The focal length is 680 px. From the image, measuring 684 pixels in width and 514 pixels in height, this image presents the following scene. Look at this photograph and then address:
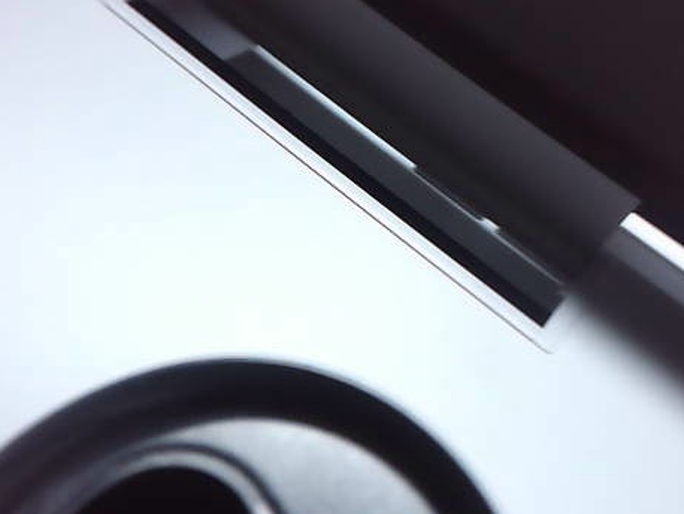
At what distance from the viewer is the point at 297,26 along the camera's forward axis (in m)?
0.530

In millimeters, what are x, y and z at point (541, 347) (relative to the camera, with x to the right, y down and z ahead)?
(121, 55, 406)

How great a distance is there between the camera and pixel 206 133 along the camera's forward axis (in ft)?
1.447

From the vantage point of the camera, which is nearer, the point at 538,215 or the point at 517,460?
the point at 517,460

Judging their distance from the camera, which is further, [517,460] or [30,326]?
[517,460]

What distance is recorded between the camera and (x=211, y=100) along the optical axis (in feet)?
1.518

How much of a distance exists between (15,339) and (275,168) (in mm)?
189

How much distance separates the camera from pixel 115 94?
1.440 feet

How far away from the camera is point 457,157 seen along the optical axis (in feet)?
1.620

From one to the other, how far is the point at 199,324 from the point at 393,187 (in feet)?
0.576

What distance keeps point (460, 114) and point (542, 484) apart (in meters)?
0.258

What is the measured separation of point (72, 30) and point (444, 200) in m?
0.272

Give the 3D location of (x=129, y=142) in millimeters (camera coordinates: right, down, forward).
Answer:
(-127, -68, 416)

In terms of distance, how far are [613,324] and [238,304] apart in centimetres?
24.6

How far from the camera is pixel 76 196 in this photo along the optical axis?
1.240ft

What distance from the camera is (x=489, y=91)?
0.468 metres

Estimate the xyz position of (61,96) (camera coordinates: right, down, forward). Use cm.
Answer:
(-16.9, -9.6, 42.3)

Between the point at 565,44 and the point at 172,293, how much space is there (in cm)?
29.1

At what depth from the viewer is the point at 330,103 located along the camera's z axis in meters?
0.497

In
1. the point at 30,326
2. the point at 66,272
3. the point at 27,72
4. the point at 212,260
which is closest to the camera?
the point at 30,326

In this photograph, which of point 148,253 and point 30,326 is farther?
point 148,253

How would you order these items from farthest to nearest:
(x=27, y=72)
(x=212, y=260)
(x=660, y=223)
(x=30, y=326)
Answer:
(x=660, y=223) → (x=27, y=72) → (x=212, y=260) → (x=30, y=326)

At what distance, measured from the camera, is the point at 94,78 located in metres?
0.443
